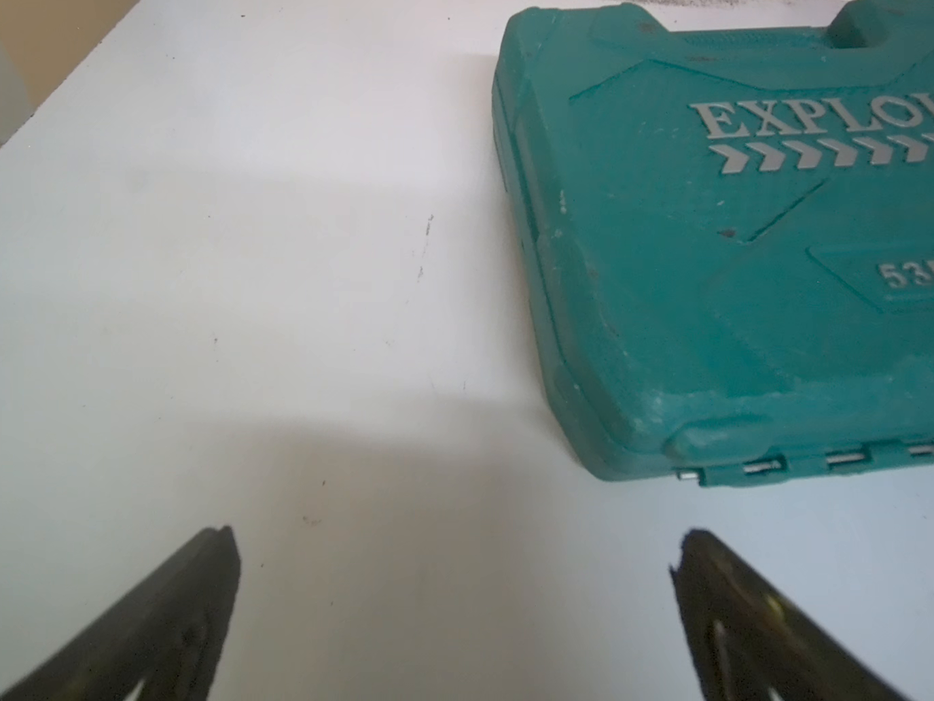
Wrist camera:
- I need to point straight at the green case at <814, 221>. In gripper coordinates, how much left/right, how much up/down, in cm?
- 11.2 cm to the right; 4.3 cm up
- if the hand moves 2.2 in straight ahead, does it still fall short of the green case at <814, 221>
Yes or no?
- yes
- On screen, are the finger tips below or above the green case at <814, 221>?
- below
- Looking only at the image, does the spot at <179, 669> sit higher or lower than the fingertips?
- lower
